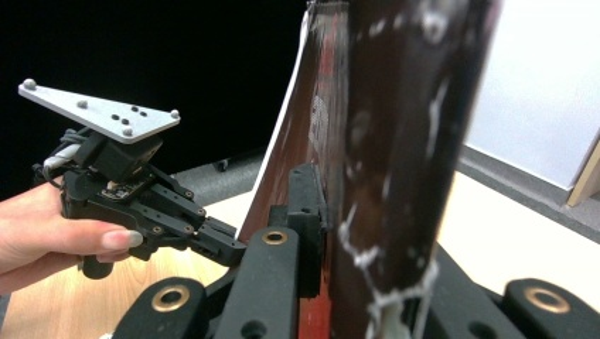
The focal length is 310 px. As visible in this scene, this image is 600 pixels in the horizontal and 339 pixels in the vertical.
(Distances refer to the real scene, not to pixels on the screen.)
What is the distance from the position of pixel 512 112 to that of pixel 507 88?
109mm

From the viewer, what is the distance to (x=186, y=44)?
3.747ft

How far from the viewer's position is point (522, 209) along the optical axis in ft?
1.334

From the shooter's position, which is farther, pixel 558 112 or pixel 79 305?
pixel 558 112

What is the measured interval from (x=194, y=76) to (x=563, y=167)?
1.536 metres

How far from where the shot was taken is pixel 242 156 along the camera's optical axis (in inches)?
69.73

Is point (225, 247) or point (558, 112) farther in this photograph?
point (558, 112)

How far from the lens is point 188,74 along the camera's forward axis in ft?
3.949

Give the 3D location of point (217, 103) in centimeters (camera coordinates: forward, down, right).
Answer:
(133.3, -28.5, -35.4)

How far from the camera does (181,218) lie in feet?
0.819

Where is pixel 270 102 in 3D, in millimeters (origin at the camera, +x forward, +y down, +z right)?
(1472, -321, -132)

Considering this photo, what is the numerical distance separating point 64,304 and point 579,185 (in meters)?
1.638

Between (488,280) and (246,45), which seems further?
(246,45)

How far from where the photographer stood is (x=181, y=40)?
112.7cm

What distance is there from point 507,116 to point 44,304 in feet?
5.386

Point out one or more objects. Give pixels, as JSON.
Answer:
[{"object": "booklet", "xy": [395, 141]}]

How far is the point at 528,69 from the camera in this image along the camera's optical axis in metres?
1.240

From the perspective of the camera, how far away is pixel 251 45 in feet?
4.183
